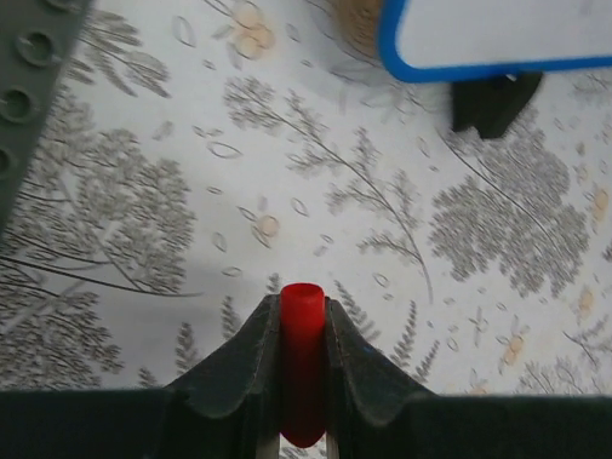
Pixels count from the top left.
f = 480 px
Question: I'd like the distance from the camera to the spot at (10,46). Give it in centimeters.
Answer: 12.7 cm

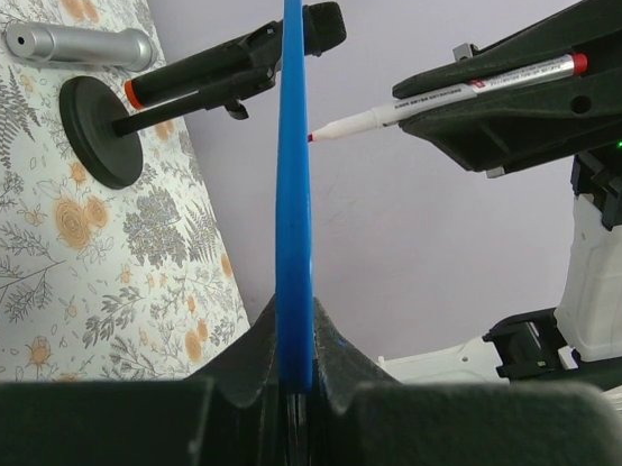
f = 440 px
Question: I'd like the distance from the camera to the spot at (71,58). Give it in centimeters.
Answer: 40.4 cm

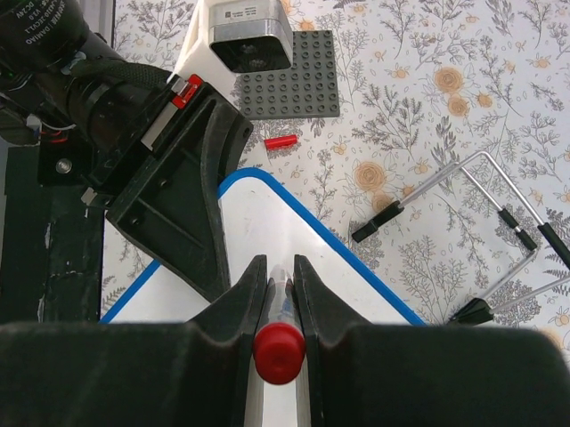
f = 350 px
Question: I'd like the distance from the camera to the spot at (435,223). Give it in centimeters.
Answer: 43.6 cm

